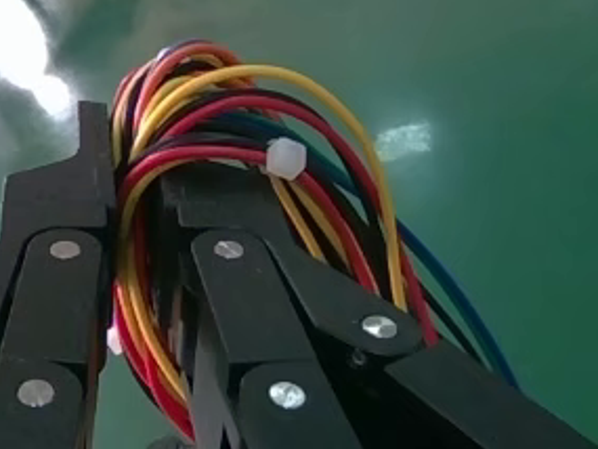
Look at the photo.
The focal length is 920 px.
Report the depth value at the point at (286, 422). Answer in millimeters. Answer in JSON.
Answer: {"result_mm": 96}
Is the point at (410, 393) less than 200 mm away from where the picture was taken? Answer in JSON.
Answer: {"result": true}
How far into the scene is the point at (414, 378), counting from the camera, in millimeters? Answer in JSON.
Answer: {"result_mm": 106}
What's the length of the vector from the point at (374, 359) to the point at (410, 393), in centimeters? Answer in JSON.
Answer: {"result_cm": 0.6}
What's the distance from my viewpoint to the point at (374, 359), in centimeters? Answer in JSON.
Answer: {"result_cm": 10.9}
